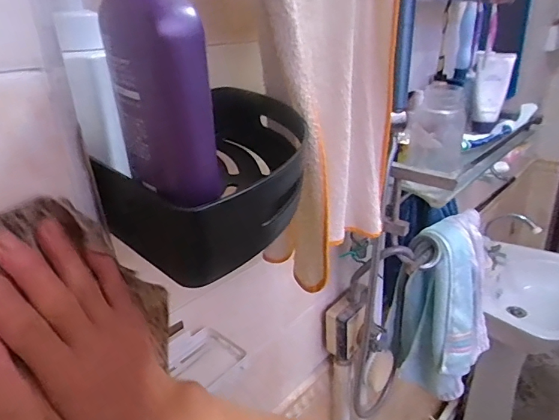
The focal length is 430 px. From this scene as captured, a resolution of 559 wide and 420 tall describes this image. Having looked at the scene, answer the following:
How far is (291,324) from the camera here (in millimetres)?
725

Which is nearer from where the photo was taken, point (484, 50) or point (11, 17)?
point (11, 17)

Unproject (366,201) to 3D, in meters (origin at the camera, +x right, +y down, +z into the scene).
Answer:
(0.117, -0.011, 0.584)

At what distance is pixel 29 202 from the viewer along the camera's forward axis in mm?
247

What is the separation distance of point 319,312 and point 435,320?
218mm

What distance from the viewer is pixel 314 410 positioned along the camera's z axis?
2.677 ft

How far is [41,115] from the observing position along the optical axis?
25.1 centimetres

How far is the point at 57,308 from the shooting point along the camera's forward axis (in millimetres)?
254

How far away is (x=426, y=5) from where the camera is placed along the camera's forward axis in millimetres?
726

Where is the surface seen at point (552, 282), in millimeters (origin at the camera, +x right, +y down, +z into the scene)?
(886, 234, 1403)

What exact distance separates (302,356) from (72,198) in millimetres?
617

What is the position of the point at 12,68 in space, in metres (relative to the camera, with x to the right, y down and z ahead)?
(-0.145, -0.077, 0.235)

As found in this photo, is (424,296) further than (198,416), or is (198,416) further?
(424,296)

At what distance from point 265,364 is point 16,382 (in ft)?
1.663

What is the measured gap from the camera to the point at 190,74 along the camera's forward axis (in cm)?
22.0

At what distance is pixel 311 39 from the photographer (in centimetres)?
43.1

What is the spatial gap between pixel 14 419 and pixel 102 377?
0.165ft

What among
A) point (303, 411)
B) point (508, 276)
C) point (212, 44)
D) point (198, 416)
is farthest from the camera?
point (508, 276)

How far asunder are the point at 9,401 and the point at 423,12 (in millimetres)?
766

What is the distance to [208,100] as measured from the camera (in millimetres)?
230

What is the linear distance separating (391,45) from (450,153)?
9.42 inches

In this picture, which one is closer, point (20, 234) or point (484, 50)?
point (20, 234)

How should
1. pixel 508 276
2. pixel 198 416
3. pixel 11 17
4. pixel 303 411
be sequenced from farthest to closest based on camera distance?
pixel 508 276
pixel 303 411
pixel 198 416
pixel 11 17
